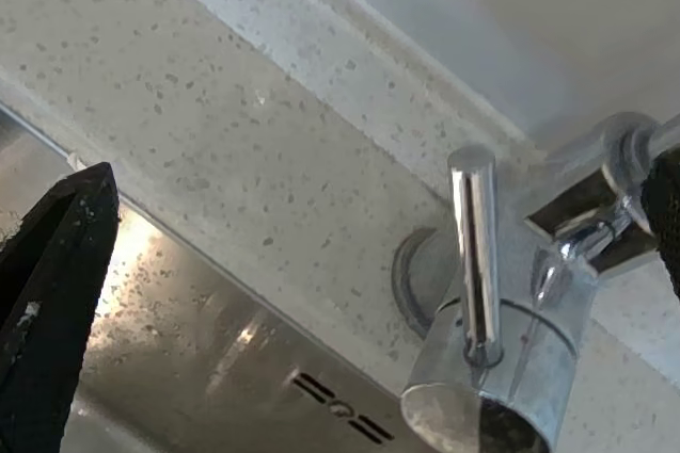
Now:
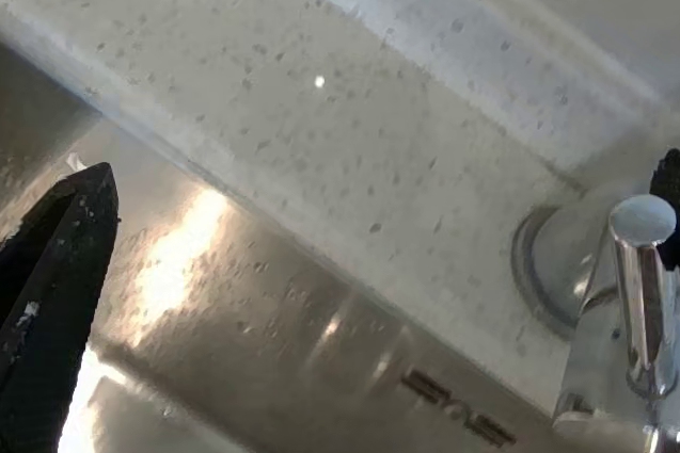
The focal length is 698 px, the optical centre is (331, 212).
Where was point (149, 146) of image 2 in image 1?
[65, 160]
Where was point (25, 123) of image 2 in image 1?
out of view
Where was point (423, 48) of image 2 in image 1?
[322, 82]
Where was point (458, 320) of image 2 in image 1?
[339, 326]
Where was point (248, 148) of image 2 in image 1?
[155, 166]
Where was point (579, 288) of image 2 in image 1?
[443, 300]
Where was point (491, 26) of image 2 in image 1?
[380, 67]
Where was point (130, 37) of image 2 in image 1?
[51, 61]
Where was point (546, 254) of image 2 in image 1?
[421, 270]
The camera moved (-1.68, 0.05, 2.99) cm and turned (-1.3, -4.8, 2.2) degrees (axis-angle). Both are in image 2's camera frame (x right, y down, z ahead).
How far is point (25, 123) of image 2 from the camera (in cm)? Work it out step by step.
In image 1: out of view, so can't triangulate
Depth by eye ≈ 26.1 cm
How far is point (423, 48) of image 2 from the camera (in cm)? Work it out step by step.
In image 1: (322, 82)
Lens distortion: small
Without the rotation = (322, 82) rotated by (1.3, 4.8, -2.2) degrees = (375, 65)
Disparity in x = 375 − 423 = -48 px
Pixels from centre = 375 − 331 = 44 px
Depth = (focal length × move right − pixels from centre × move ahead) / disparity = (698 × (-1.68) − 44 × 2.99) / (-48) = (-1172.64 − 131.56) / (-48) = -1304.2 / (-48) = 27.2 cm
